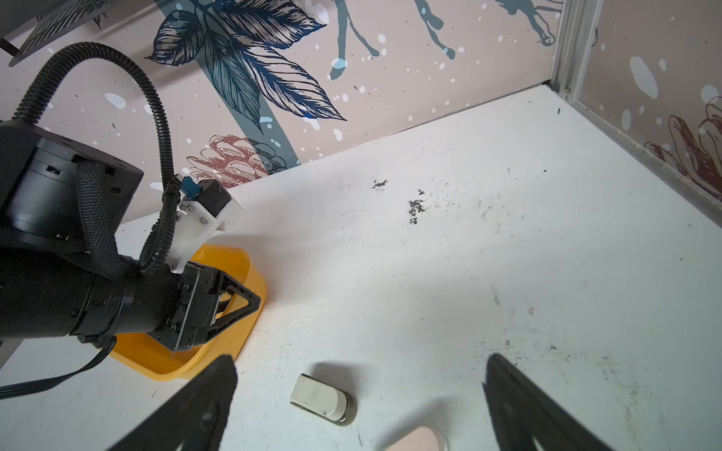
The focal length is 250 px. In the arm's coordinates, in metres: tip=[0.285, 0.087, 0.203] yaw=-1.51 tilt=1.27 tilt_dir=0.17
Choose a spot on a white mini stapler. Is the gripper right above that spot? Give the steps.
White mini stapler: pixel (322, 398)
Where the gripper would land: (424, 428)
Gap right in the image ≈ -0.090 m
Gap up in the image ≈ 0.025 m
Image right, in the arm's axes = (cos(yaw), sin(yaw)) = (cos(-1.51), sin(-1.51)) = (0.061, -0.998)
Image up, in the arm's axes = (-sin(yaw), cos(yaw)) = (0.998, 0.061)
Move = gap right × image right + gap up × image up = -0.090 × (0.061, -0.998) + 0.025 × (0.998, 0.061) = (0.019, 0.091) m
Target = tip + move = (0.285, 0.087) + (0.019, 0.091) = (0.304, 0.178) m
Distance to move = √(0.019² + 0.091²) = 0.093 m
Lined up (within 0.02 m)? 0.093 ≥ 0.02, so no
